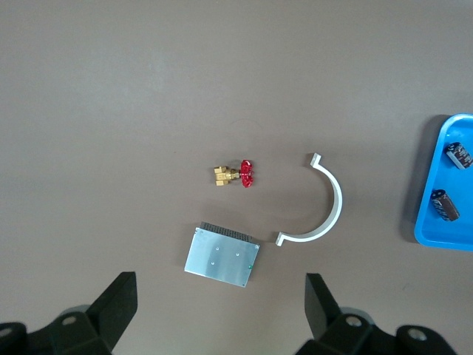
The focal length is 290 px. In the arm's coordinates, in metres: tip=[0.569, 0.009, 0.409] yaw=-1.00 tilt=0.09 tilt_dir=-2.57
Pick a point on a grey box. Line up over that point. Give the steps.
Grey box: pixel (221, 257)
Going straight down, the gripper lands at: (233, 177)
Error right in the picture ~ -0.029 m
Error up in the picture ~ -0.157 m
Picture right, in the arm's axes = (cos(yaw), sin(yaw)) = (cos(-1.00), sin(-1.00)) = (0.540, -0.841)
Picture up, in the arm's axes = (-sin(yaw), cos(yaw)) = (0.841, 0.540)
Move = error right * picture right + error up * picture up = -0.029 * (0.540, -0.841) + (-0.157) * (0.841, 0.540) = (-0.148, -0.060) m
New position = tip + move = (0.569, 0.009) + (-0.148, -0.060) = (0.421, -0.051) m
Length of the move = sqrt((-0.148)**2 + (-0.060)**2) = 0.160 m
Lined up already (within 0.02 m)? 0.160 >= 0.02, so no
